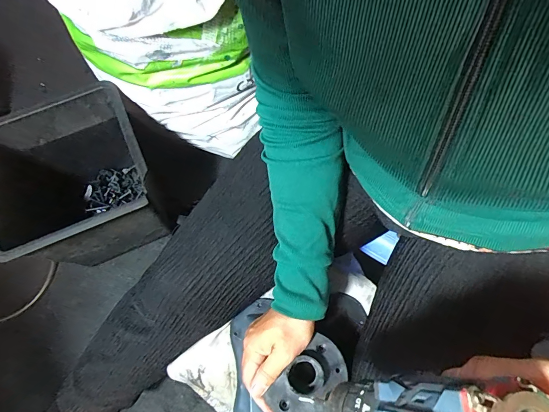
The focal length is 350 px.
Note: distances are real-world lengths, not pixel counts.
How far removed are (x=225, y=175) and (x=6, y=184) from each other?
0.41m

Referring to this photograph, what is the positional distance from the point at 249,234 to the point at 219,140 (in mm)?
397

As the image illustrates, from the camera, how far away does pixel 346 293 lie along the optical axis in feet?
1.56

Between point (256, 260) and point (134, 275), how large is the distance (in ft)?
1.52

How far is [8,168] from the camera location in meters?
0.60

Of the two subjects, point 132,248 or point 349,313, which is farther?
point 132,248

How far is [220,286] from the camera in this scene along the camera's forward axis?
41.0 cm

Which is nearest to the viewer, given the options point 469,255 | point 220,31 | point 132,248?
point 469,255

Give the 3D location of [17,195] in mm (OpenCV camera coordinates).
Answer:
(-451, -19, 600)

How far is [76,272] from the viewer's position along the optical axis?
0.74 m

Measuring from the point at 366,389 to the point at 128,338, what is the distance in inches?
13.81

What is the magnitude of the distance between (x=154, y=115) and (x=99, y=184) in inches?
10.07

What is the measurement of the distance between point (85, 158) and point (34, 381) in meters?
0.48

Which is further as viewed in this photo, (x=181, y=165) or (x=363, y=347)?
(x=181, y=165)

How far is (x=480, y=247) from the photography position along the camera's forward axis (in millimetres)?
349

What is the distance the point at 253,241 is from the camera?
406 mm

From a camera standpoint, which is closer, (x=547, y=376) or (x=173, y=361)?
(x=547, y=376)

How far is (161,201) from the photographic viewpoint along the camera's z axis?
2.508 ft

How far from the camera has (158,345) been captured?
455mm

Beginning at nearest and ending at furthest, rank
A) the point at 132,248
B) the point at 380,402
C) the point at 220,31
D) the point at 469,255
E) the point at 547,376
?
the point at 547,376, the point at 380,402, the point at 469,255, the point at 220,31, the point at 132,248

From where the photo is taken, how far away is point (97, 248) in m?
0.67

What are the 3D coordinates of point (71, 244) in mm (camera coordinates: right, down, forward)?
(-355, 67, 596)

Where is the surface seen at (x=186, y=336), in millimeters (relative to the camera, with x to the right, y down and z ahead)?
(-116, 171, 446)
